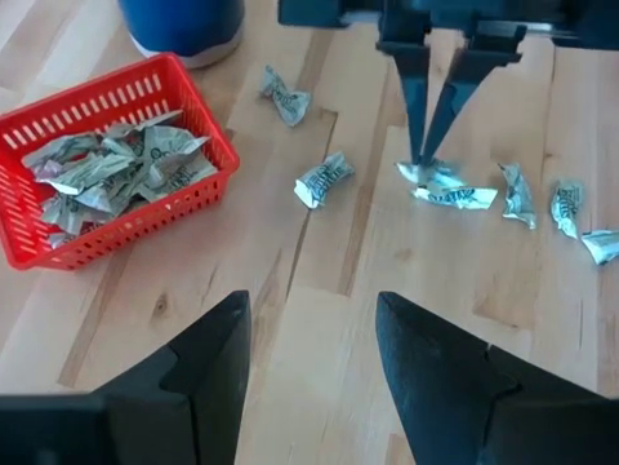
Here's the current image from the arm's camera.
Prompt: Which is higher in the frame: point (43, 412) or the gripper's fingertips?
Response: the gripper's fingertips

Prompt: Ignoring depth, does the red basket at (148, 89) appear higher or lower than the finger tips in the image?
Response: higher

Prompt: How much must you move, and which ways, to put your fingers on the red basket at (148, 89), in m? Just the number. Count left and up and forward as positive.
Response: (0.109, 0.052, 0.240)

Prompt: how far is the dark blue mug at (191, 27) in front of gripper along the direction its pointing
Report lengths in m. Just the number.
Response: 0.265

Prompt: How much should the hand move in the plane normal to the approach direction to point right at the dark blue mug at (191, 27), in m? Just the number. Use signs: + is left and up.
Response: (0.078, 0.098)

